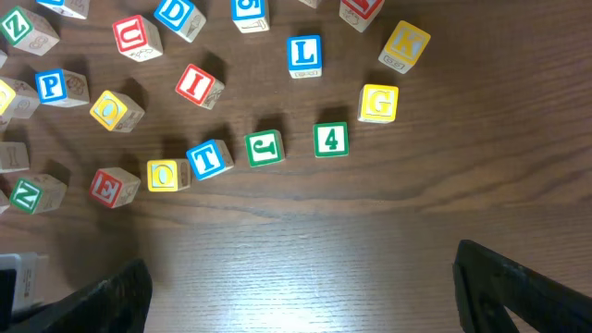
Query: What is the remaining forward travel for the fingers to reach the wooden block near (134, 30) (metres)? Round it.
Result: Approximately 0.24 m.
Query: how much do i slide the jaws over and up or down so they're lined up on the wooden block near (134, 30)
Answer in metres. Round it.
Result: Left: 0.15 m and up: 0.07 m.
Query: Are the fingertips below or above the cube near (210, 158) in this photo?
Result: Below.
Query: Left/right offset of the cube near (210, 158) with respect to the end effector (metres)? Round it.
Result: Left: 0.08 m.
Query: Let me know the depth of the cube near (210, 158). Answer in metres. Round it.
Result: Approximately 0.28 m.
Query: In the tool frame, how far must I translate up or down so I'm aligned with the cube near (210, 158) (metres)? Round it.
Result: Down: 0.04 m.
